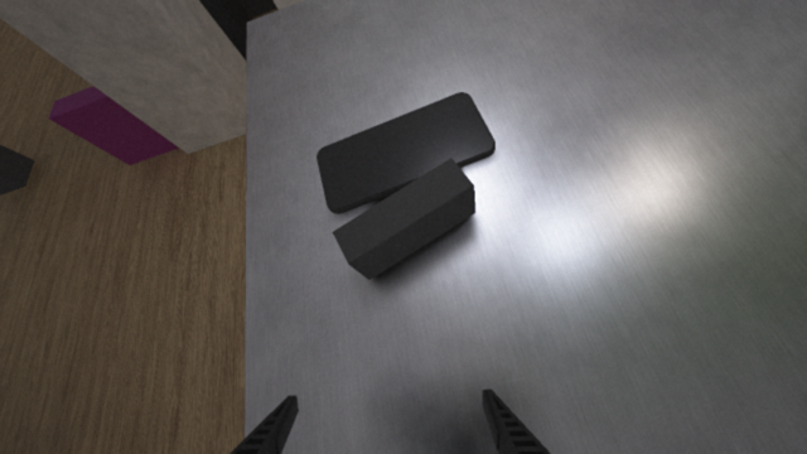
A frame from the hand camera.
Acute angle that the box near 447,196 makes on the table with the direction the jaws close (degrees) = 28
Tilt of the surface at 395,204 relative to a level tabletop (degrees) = 0
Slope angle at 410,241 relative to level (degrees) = 90
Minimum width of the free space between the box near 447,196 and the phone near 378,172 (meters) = 0.016
